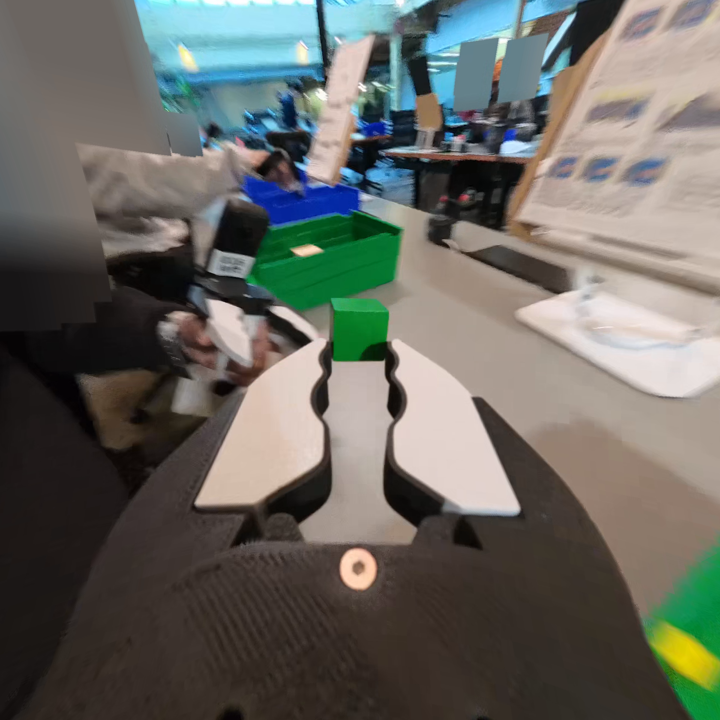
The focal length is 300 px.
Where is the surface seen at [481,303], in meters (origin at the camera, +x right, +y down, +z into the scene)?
(0.214, -0.099, 0.532)

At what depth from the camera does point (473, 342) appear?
448 mm

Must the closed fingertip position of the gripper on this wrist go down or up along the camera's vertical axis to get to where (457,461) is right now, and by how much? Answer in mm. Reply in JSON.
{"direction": "down", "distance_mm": 32}

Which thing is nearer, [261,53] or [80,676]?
[80,676]

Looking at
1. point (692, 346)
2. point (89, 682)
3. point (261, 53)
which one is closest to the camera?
point (89, 682)

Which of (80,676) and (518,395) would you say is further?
(518,395)

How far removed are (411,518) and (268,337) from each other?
0.965ft

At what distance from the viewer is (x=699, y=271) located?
272mm

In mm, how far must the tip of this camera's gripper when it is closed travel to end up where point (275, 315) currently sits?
186

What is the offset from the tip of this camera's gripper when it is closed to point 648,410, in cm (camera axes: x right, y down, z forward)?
(31.6, 6.3, 18.5)

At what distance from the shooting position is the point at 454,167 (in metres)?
2.35

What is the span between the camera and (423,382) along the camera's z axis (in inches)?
4.00

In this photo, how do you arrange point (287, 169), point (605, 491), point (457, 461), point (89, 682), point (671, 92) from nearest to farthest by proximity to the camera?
point (89, 682)
point (457, 461)
point (605, 491)
point (671, 92)
point (287, 169)

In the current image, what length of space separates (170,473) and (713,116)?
47.8 centimetres

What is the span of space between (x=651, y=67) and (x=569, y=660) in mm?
504

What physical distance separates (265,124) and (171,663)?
6406 mm

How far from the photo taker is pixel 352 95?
1.06 m

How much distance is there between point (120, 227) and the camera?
0.82 meters

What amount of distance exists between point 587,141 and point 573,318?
9.15 inches

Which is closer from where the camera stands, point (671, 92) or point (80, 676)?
point (80, 676)

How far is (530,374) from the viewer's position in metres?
0.39

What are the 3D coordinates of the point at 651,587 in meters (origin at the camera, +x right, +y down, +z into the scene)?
(0.207, 0.162, 0.215)

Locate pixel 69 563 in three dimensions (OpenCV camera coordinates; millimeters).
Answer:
(-220, 154, 229)

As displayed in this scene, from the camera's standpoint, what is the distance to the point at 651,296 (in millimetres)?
506

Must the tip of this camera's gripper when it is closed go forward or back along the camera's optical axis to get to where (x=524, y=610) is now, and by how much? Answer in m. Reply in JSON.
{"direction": "back", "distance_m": 0.100}

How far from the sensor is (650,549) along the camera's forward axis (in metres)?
0.23

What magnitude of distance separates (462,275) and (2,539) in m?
0.69
